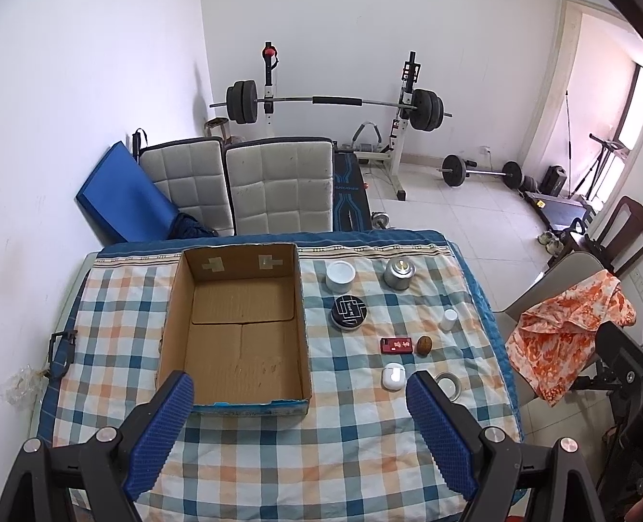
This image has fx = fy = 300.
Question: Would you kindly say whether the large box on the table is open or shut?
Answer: The box is open at the top.

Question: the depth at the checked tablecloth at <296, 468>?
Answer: 423 mm

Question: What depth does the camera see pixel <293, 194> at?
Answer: 1142 mm

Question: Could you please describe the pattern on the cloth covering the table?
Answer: It has a checked pattern in blue, orange and white.

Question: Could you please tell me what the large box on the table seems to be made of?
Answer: It seems to be made of brown cardboard.

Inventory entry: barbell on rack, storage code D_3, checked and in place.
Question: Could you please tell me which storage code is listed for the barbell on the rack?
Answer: The storage code listed is D_3.

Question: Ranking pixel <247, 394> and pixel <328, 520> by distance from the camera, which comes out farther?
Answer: pixel <247, 394>

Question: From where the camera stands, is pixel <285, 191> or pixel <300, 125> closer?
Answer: pixel <285, 191>

